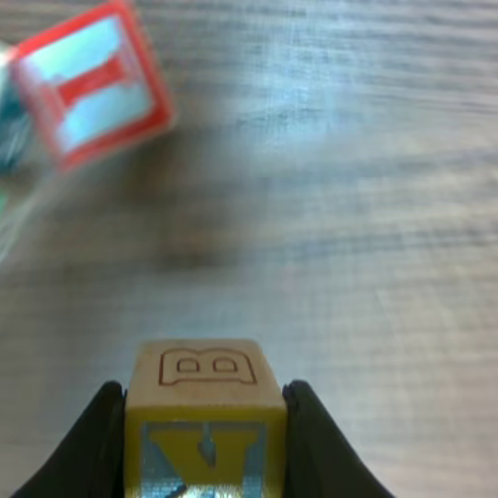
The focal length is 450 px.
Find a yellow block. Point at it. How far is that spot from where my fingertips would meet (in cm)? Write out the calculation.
Where the fingertips would meet: at (193, 409), depth ≈ 9.5 cm
Yellow block: at (204, 400), depth ≈ 8.0 cm
Forward = object depth − fingertip depth = 8.0 − 9.5 = -1.5 cm
Right of the fingertips ≈ 0.2 cm
Down from the fingertips ≈ -0.7 cm
Distance = √(forward² + right² + down²) = √((-1.5)² + 0.2² + (-0.7)²) = 1.7 cm
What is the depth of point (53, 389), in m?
0.154
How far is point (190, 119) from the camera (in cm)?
13.2
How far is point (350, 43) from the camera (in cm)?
12.7
